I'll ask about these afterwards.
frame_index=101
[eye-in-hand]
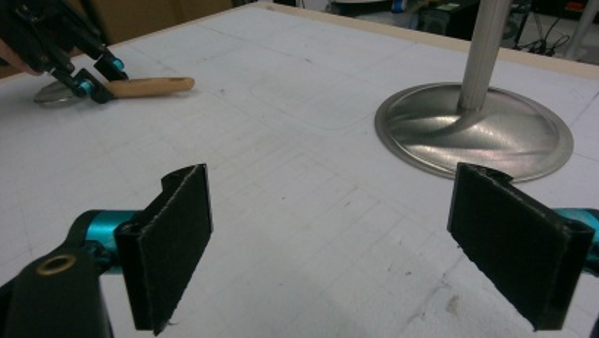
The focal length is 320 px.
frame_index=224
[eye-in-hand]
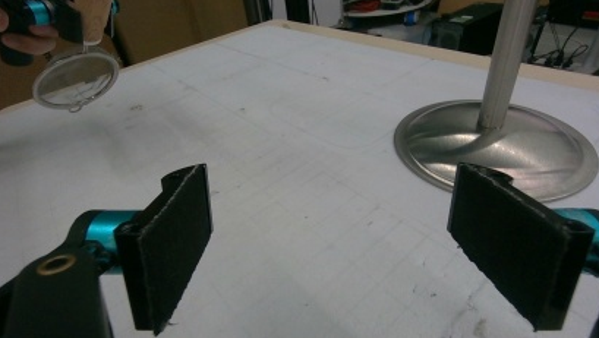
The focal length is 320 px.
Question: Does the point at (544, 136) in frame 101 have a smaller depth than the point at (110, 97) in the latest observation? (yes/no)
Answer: Yes

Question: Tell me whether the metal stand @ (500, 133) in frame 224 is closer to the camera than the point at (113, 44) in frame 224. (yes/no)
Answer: Yes

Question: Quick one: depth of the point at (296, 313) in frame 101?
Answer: Approximately 6 inches

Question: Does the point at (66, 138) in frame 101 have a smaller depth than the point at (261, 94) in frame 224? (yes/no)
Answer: Yes

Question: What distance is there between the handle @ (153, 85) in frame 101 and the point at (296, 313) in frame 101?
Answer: Approximately 12 inches

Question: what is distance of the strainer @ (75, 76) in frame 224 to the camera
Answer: Approximately 10 inches

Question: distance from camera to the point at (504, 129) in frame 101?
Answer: Approximately 10 inches

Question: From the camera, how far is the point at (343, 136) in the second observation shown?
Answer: Approximately 12 inches

